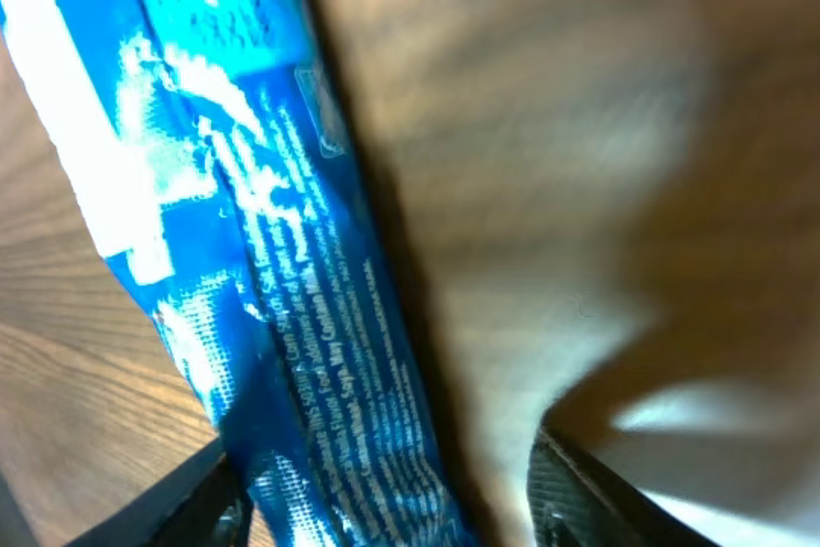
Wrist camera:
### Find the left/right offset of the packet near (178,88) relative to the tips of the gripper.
It comes to 30 mm left.

